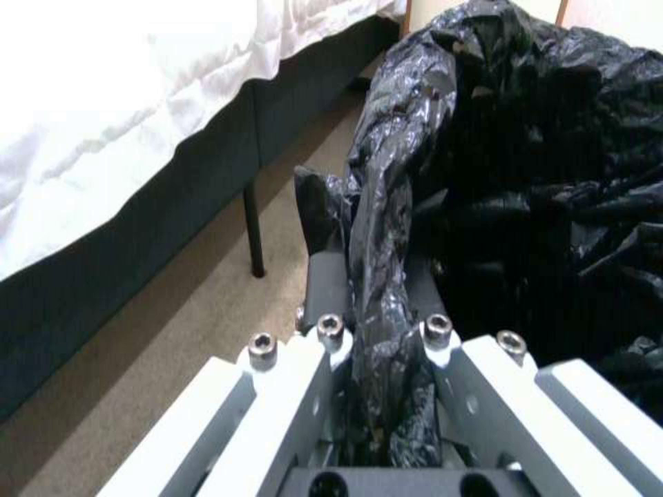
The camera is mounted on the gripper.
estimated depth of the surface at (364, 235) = 10.3 cm.
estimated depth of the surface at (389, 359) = 9.0 cm.
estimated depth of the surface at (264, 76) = 45.8 cm.
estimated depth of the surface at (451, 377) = 9.3 cm.
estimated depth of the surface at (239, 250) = 74.7 cm.
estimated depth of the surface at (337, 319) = 9.9 cm.
